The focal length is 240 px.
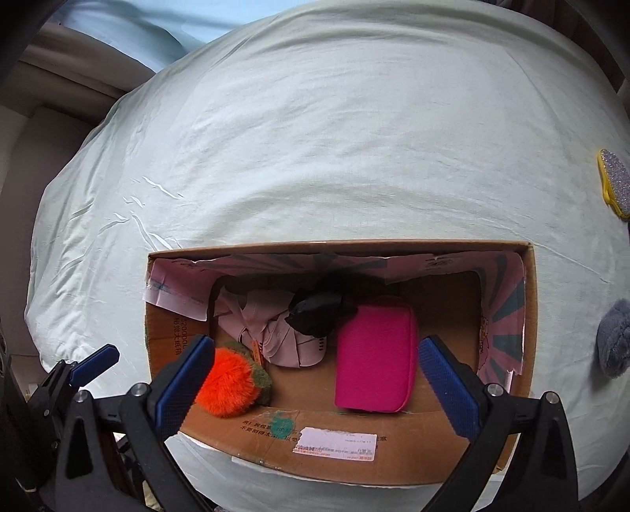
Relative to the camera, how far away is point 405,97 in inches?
8.83

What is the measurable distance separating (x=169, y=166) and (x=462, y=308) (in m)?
0.47

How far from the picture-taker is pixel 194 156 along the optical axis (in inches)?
12.48

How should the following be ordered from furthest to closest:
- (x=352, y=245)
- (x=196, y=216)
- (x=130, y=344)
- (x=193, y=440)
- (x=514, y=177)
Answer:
(x=130, y=344), (x=196, y=216), (x=514, y=177), (x=193, y=440), (x=352, y=245)

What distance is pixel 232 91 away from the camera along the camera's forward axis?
1.025 ft

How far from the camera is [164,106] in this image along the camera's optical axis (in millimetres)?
388

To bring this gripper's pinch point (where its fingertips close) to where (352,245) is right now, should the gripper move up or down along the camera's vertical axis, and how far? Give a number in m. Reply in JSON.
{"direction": "up", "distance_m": 0.050}

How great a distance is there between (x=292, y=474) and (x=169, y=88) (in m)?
0.76

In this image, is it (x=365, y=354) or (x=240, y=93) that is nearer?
(x=365, y=354)

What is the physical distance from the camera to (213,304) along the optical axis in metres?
0.26

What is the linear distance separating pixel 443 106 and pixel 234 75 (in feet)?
1.17

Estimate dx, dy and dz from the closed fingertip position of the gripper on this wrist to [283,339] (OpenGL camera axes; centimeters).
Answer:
(-3.2, -3.1, -9.4)

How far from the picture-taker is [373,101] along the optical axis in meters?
0.24

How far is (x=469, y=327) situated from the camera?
0.19 m

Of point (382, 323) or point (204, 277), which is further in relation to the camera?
point (204, 277)

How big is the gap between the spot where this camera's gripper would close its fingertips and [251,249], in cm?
7.3

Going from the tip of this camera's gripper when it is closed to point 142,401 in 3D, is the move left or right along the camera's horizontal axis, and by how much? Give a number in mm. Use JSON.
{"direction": "left", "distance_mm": 58}

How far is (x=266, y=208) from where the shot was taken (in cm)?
26.5

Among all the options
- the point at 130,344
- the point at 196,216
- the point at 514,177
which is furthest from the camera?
the point at 130,344

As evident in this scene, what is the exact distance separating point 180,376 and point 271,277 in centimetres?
17.2

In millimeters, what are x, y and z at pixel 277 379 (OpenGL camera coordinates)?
(-40, -118, -236)

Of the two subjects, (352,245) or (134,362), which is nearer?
(352,245)

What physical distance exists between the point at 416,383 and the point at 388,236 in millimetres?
143

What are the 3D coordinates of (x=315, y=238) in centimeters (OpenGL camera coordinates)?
(0.0, 3.1, -24.5)

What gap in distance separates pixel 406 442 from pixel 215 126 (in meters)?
0.46

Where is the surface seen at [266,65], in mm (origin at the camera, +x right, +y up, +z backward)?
(-83, 345, -298)

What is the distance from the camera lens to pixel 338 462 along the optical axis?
0.14 m
